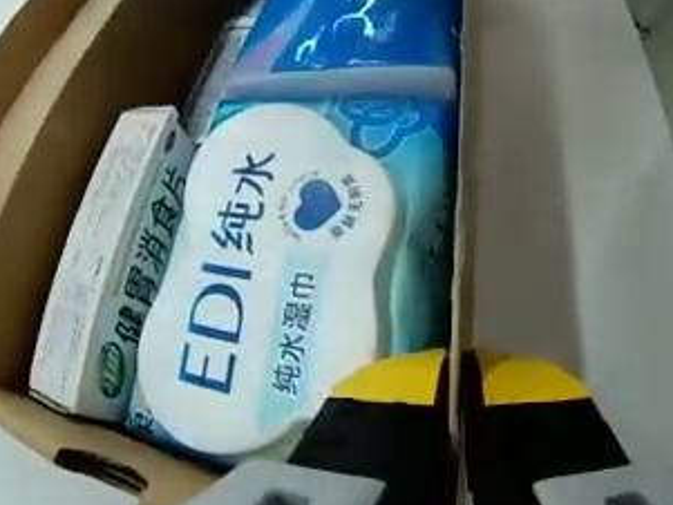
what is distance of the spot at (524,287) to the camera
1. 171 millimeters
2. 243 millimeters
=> 1
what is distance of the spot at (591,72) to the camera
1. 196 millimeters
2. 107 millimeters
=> 1
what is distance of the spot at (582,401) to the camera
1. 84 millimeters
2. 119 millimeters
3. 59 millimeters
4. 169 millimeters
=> 1
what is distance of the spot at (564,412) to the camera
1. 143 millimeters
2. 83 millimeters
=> 2
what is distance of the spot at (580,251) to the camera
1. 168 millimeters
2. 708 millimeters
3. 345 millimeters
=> 1
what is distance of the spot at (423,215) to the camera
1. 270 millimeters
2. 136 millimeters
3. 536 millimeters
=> 2
